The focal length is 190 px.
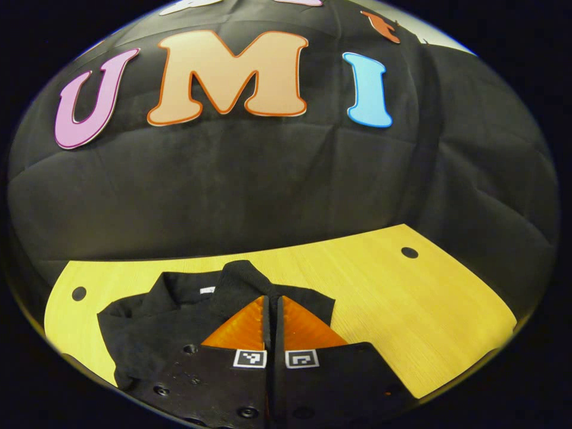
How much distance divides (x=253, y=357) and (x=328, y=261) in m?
0.40

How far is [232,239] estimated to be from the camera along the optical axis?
43.8 cm

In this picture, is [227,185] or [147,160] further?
[227,185]

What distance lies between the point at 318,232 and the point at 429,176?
19.31 inches

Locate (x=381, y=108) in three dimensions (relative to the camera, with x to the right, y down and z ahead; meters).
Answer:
(0.264, -0.329, 0.392)

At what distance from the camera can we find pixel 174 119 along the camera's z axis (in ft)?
0.86

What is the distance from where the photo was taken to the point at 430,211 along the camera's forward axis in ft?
1.79

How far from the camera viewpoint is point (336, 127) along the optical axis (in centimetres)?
37.8

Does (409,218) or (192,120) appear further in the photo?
(409,218)

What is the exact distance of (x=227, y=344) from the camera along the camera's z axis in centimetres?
7.0

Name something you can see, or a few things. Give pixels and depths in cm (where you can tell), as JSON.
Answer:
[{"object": "white label", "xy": [207, 290]}, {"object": "yellow wooden table", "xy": [401, 298], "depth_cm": 30.2}, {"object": "black garment", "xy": [152, 322]}]

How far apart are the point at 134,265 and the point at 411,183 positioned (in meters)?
0.87

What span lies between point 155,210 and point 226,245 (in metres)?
0.20

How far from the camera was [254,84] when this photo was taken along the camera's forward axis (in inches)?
10.99

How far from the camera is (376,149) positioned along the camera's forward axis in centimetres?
44.5

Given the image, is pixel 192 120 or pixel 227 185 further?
pixel 227 185

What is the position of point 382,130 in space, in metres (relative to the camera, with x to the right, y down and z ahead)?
(0.266, -0.259, 0.423)

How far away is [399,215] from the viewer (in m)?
0.60
